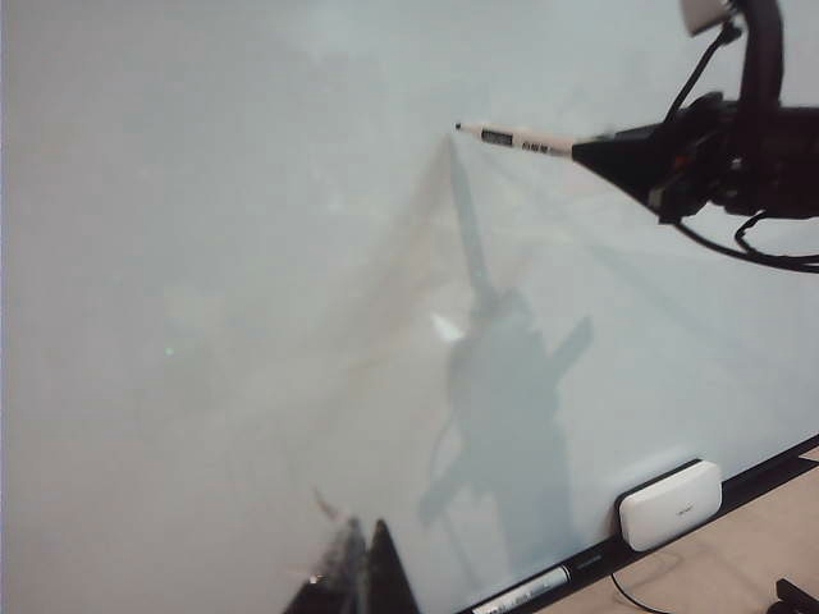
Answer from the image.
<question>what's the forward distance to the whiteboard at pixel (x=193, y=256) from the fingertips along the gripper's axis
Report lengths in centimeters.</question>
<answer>About 31.5cm.</answer>
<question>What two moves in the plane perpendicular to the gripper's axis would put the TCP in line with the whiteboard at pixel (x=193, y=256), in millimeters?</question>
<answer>Shift 155mm to the left and 89mm down.</answer>
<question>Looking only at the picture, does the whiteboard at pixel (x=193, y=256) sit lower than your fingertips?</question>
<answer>No.</answer>
